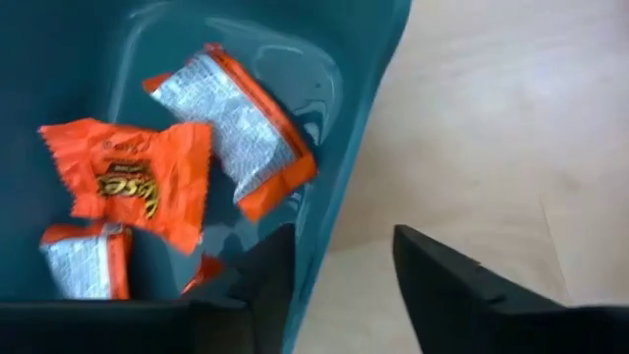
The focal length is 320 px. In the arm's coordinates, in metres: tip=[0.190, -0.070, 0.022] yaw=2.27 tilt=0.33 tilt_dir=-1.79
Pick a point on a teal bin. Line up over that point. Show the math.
Teal bin: pixel (85, 47)
Where the gripper would land: (354, 212)
Offset right in the image: about -0.126 m
Offset up in the image: about 0.075 m
Image right, in the arm's axes = (cos(yaw), sin(yaw)) = (cos(2.27), sin(2.27)) = (-0.644, 0.765)
Image up, in the arm's axes = (-sin(yaw), cos(yaw)) = (-0.765, -0.644)
Move = offset right * image right + offset up * image up = -0.126 * (-0.644, 0.765) + 0.075 * (-0.765, -0.644) = (0.024, -0.145) m
Target = tip + move = (0.190, -0.070) + (0.024, -0.145) = (0.214, -0.215) m
Distance to move = sqrt(0.024^2 + (-0.145)^2) = 0.147 m
Lined up before the move (within 0.02 m)? 0.147 >= 0.02, so no
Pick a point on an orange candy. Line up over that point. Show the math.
Orange candy: pixel (134, 170)
Where the gripper would land: (354, 212)
Offset right in the image: about -0.089 m
Offset up in the image: about 0.019 m
Image right, in the arm's axes = (cos(yaw), sin(yaw)) = (cos(2.27), sin(2.27)) = (-0.644, 0.765)
Image up, in the arm's axes = (-sin(yaw), cos(yaw)) = (-0.765, -0.644)
Move = offset right * image right + offset up * image up = -0.089 * (-0.644, 0.765) + 0.019 * (-0.765, -0.644) = (0.043, -0.080) m
Target = tip + move = (0.190, -0.070) + (0.043, -0.080) = (0.233, -0.150) m
Distance to move = sqrt(0.043^2 + (-0.080)^2) = 0.091 m
Lined up before the move (within 0.02 m)? 0.091 >= 0.02, so no
